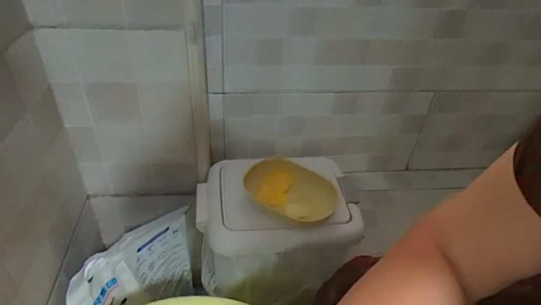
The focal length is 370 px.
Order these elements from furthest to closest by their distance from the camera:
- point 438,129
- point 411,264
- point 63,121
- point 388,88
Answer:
1. point 438,129
2. point 388,88
3. point 63,121
4. point 411,264

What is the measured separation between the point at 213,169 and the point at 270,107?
0.45 metres

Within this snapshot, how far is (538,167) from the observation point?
253mm

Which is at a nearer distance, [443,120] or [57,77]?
[57,77]

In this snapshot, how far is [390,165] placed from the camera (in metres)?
1.25

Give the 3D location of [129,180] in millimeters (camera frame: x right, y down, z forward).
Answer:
(-249, 49, 648)

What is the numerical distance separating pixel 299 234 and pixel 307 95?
57.4 cm

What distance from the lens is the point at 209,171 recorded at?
2.122ft

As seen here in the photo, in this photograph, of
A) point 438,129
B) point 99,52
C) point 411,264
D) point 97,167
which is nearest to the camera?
point 411,264

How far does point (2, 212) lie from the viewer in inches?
17.64

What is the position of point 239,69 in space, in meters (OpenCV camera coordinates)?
(-0.086, -0.230, 1.019)

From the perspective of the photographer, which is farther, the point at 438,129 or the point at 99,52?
the point at 438,129

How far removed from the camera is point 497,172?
0.987ft

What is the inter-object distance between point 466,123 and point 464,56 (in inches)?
9.22

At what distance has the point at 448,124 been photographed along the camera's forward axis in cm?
118.0

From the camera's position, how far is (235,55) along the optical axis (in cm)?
97.6

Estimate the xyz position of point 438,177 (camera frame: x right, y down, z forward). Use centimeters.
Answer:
(56.7, 8.5, 124.1)

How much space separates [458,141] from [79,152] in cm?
111.6

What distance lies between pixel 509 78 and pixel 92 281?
3.946 ft

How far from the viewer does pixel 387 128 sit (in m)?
1.16

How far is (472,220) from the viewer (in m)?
0.31

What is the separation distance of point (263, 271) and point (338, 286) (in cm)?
20.7

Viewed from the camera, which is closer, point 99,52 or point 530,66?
point 99,52
